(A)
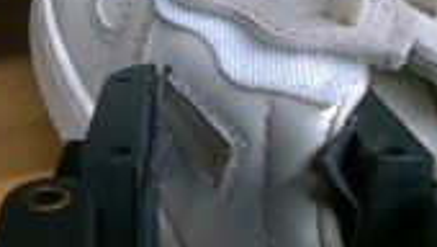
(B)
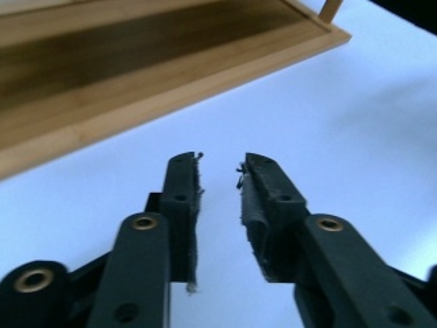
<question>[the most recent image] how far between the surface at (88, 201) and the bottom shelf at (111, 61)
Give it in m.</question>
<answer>About 0.159 m apart.</answer>
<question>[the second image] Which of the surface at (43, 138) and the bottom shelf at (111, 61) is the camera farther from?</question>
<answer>Looks like the bottom shelf at (111, 61).</answer>
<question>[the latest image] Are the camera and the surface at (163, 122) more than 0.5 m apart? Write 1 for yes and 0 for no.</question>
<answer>0</answer>
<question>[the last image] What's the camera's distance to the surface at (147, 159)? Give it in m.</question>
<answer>Maybe 0.241 m.</answer>
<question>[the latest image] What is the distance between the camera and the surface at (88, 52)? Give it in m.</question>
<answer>0.296 m, roughly.</answer>
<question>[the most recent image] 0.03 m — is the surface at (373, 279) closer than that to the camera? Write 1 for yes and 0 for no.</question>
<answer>0</answer>
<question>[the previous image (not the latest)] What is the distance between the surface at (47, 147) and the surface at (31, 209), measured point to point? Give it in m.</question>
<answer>0.101 m or so.</answer>
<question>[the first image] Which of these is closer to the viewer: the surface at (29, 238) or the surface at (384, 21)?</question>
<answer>The surface at (29, 238), by the look of it.</answer>
